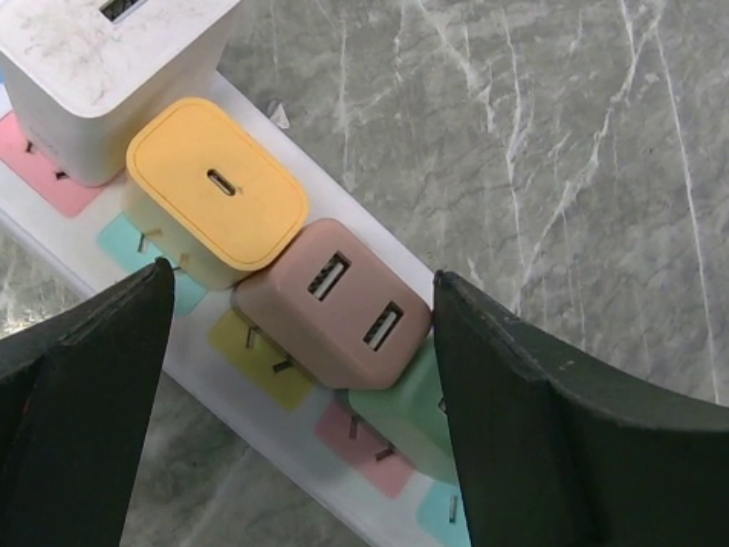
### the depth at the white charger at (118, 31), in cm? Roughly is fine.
13

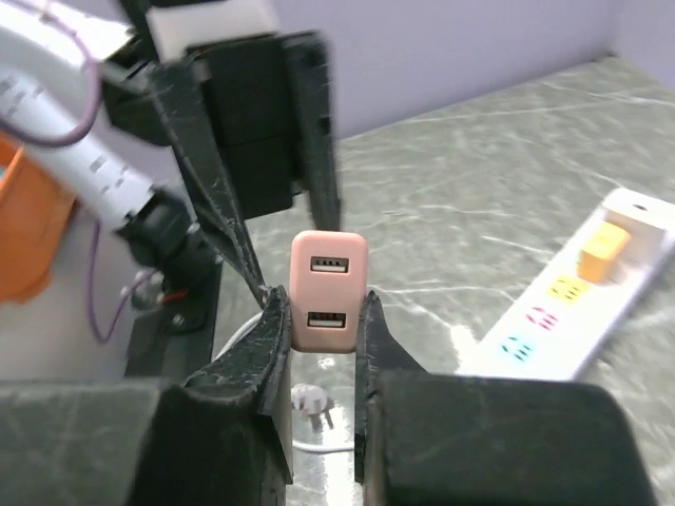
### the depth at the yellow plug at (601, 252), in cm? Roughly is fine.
38

